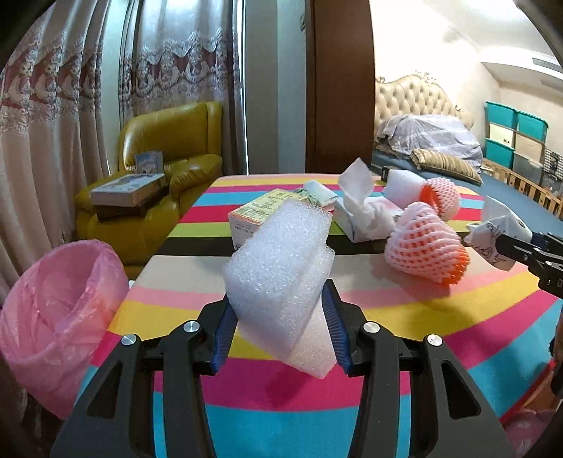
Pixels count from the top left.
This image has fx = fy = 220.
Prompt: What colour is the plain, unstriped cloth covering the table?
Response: Striped

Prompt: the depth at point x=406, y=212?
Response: 21.6 centimeters

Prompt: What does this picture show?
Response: Black gripper arms reach over a colourful striped surface holding crumpled white items and a box, with an armchair, a bin and a bed around it.

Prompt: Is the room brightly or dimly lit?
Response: Brightly

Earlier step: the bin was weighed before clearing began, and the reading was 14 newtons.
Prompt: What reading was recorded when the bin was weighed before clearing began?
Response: The recorded reading was 14 newtons.

